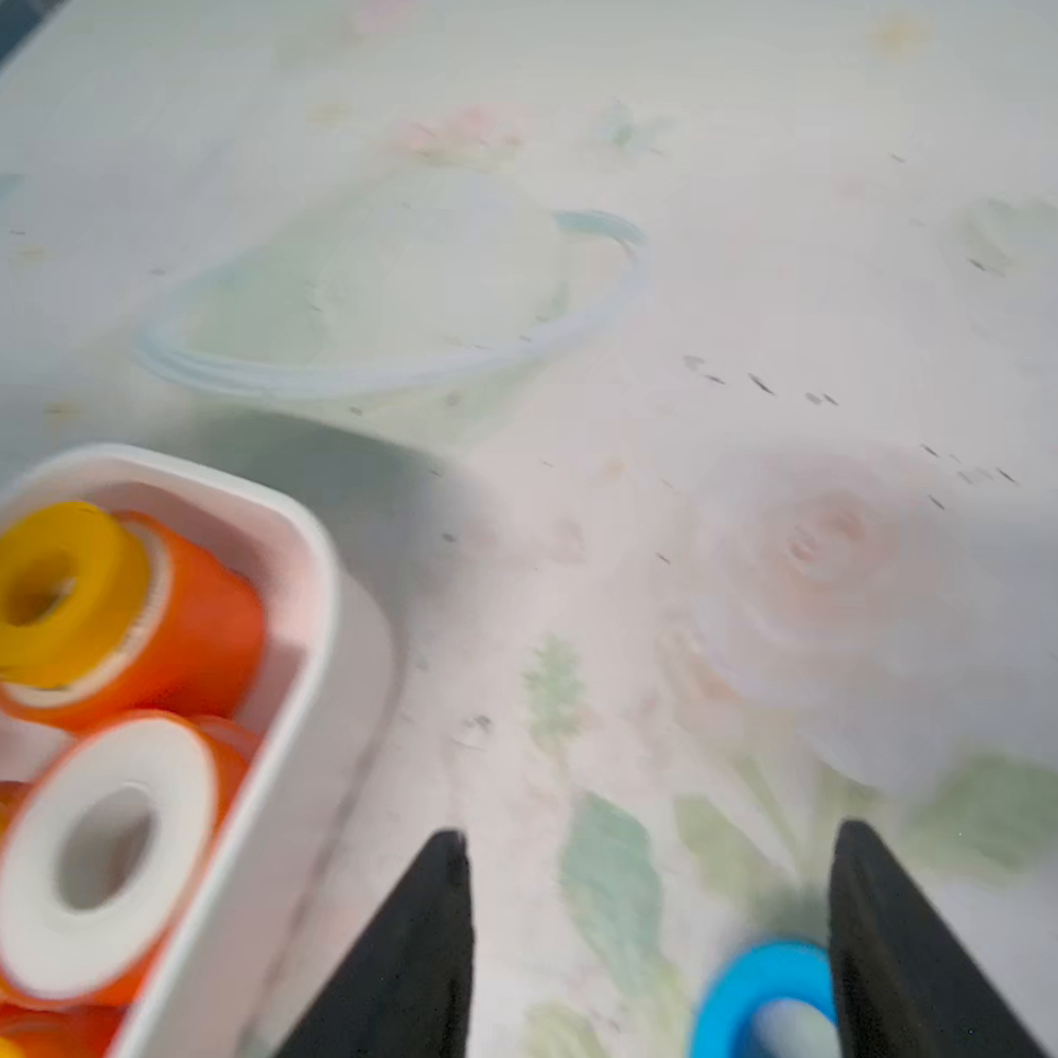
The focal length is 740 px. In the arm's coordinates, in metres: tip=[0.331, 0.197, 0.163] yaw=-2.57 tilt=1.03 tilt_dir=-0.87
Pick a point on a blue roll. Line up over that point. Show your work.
Blue roll: pixel (758, 991)
Where the gripper would land: (740, 898)
Error right in the picture: about 0.005 m
Error up in the picture: about -0.021 m
Picture right, in the arm's axes = (cos(yaw), sin(yaw)) = (cos(-2.57), sin(-2.57)) = (-0.841, -0.541)
Picture up, in the arm's axes = (-sin(yaw), cos(yaw)) = (0.541, -0.841)
Move = error right * picture right + error up * picture up = 0.005 * (-0.841, -0.541) + (-0.021) * (0.541, -0.841) = (-0.016, 0.015) m
Target = tip + move = (0.331, 0.197) + (-0.016, 0.015) = (0.315, 0.212) m
Length of the move = sqrt((-0.016)^2 + 0.015^2) = 0.022 m
Already lined up (within 0.02 m)? 0.022 >= 0.02, so no
